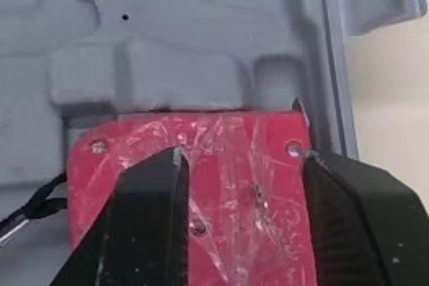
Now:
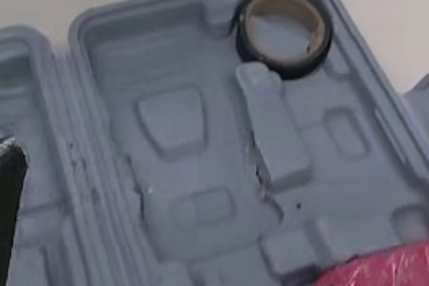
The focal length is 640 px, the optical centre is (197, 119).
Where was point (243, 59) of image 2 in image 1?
out of view
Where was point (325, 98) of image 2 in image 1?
out of view
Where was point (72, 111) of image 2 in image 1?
out of view
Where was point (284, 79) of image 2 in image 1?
out of view
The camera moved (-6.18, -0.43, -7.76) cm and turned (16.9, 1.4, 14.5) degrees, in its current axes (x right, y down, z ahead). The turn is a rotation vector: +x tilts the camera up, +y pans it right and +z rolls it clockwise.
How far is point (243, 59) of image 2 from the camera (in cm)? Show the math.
Same point in image 1: out of view, so can't triangulate
Estimated depth ≈ 27.9 cm
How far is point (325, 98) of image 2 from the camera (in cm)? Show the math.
Same point in image 1: out of view, so can't triangulate
Estimated depth ≈ 26.9 cm
